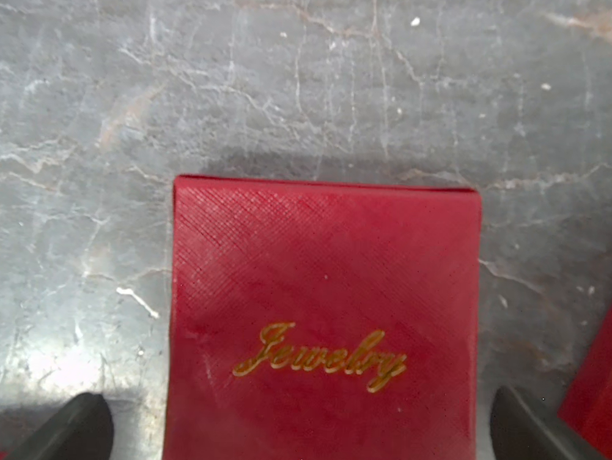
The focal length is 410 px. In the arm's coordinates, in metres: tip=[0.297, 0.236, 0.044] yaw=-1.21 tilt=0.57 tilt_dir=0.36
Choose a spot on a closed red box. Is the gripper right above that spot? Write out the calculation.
Closed red box: pixel (321, 307)
Spot straight below the gripper: (303, 392)
Gap right in the picture ≈ 0.004 m
Gap up in the picture ≈ 0.020 m
Picture right, in the arm's axes = (cos(yaw), sin(yaw)) = (cos(-1.21), sin(-1.21)) = (0.353, -0.936)
Picture up, in the arm's axes = (-sin(yaw), cos(yaw)) = (0.936, 0.353)
Move = gap right * picture right + gap up * picture up = 0.004 * (0.353, -0.936) + 0.020 * (0.936, 0.353) = (0.020, 0.003) m
New position = tip + move = (0.297, 0.236) + (0.020, 0.003) = (0.317, 0.239) m
Length of the move = sqrt(0.020^2 + 0.003^2) = 0.02022 m
Lined up (within 0.02 m)? 0.02022 >= 0.02, so no
